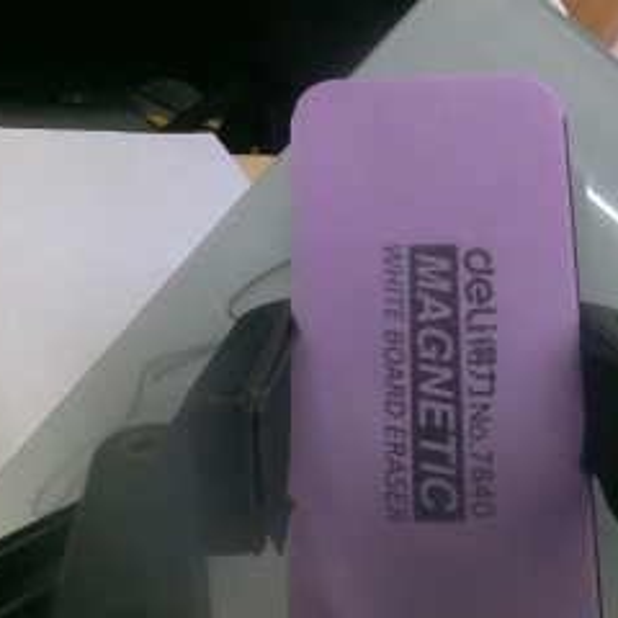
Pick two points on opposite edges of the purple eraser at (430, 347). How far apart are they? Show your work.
True size ≈ 4.1 cm
Opposite edges: (297, 347), (578, 347)
Size in the image = 578 - 297 = 281 px
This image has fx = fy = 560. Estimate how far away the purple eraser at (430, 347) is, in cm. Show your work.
Distance = focal length × true size / size in the image = 560 × 4.1 / 281 = 8.2 cm
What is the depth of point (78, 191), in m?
0.393
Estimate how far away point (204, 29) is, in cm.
139.6
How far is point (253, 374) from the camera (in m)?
0.071
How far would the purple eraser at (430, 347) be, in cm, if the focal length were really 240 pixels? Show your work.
Distance = focal length × true size / size in the image = 240 × 4.1 / 281 = 3.5 cm
